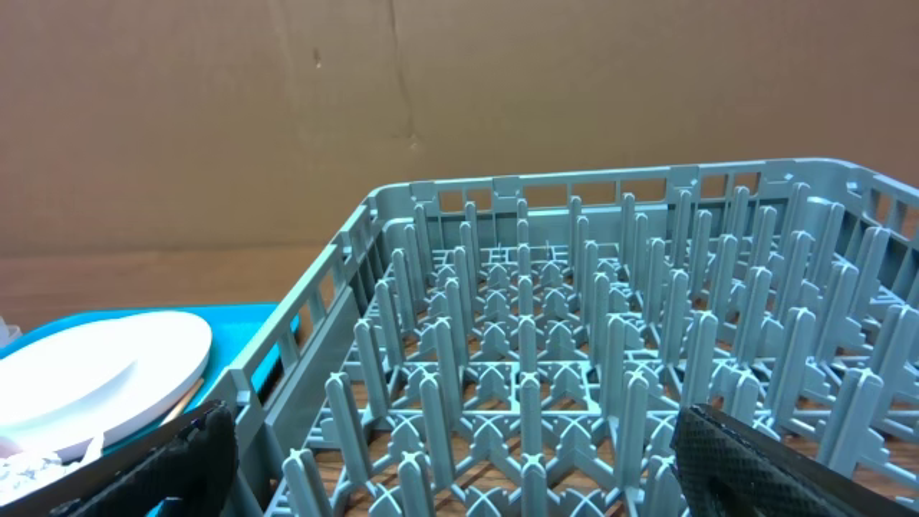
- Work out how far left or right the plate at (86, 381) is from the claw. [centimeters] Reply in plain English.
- Taken left-right from the claw, the plate at (86, 381) is located 27.6 cm to the left.
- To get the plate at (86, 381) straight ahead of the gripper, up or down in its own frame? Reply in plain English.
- To aim directly at the plate at (86, 381), the end effector must shift, in its own frame, down.
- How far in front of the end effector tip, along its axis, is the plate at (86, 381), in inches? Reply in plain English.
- In the gripper's forward direction, the gap from the tips to the plate at (86, 381) measures 7.9 in.
